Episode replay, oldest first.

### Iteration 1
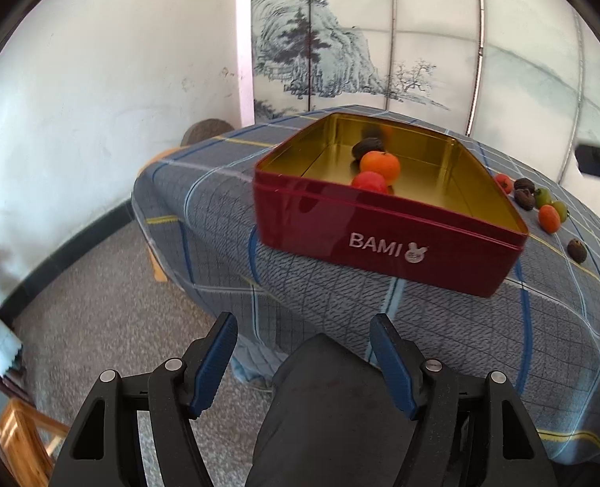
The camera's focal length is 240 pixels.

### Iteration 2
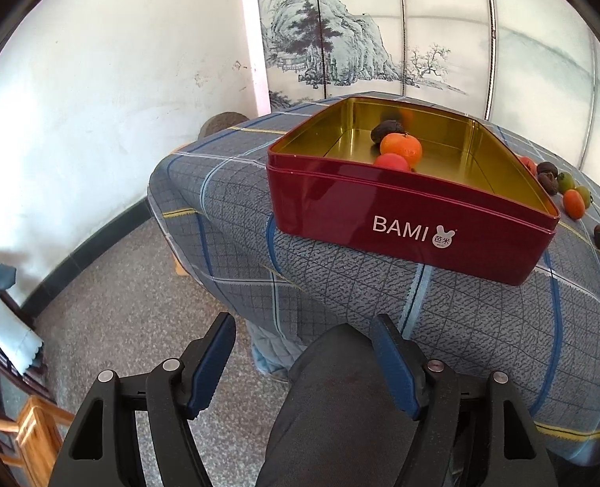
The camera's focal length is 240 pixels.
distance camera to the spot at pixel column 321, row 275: 14.8 cm
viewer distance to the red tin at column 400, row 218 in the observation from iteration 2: 11.2 cm
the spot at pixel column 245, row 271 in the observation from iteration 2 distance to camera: 30.0 cm
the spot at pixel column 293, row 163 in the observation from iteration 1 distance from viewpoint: 20.3 cm
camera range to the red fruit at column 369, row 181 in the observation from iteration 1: 17.9 cm
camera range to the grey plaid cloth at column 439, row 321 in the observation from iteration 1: 11.7 cm
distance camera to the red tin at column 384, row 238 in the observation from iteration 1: 12.6 cm
